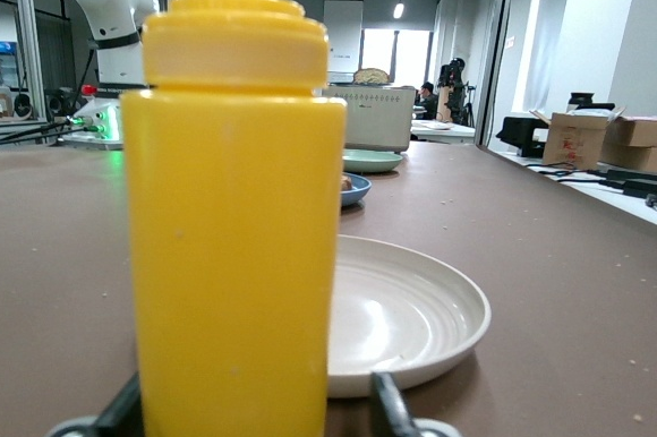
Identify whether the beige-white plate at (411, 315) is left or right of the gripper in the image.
Right, I think.
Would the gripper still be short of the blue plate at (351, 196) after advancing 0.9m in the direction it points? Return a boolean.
false
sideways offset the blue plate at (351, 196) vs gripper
Close to 8.3cm to the right.
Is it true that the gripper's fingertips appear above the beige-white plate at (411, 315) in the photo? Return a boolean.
False.
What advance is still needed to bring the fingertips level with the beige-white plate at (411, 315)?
About 11.0cm along the axis.
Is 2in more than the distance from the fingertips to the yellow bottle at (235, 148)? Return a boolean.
false
